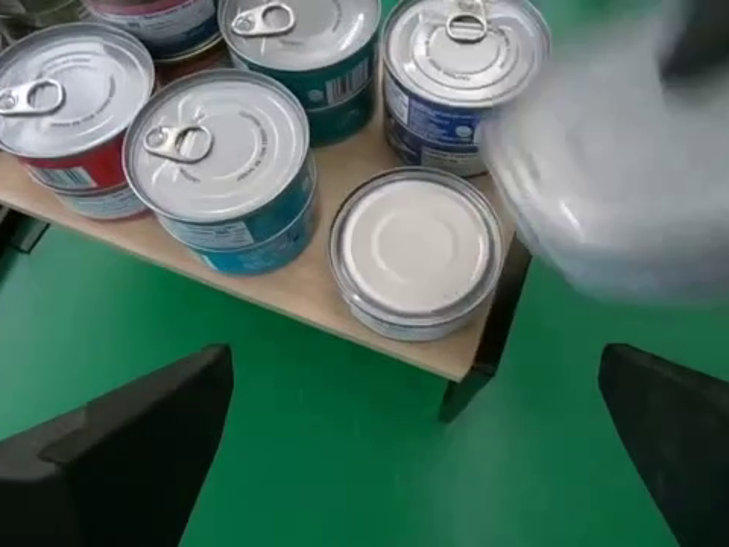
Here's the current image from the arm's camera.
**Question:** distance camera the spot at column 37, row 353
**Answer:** 41.0 centimetres

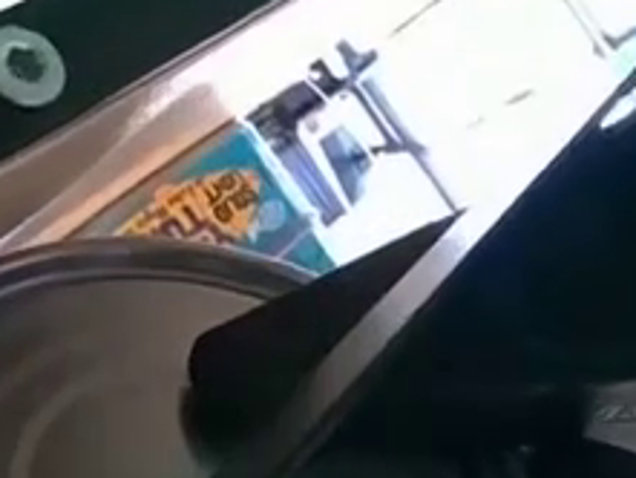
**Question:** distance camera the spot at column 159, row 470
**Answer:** 9.3 centimetres

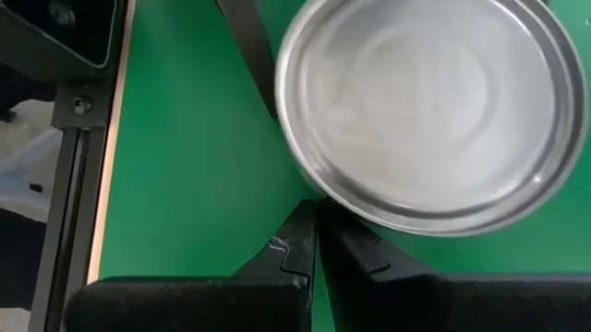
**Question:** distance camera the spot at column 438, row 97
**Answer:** 8.5 centimetres

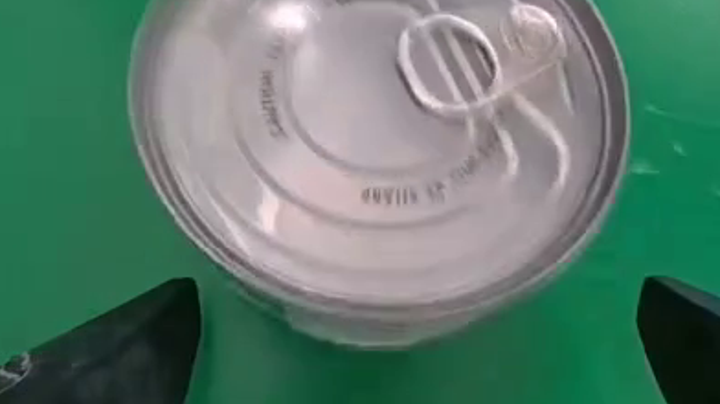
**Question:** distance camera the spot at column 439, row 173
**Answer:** 9.5 centimetres

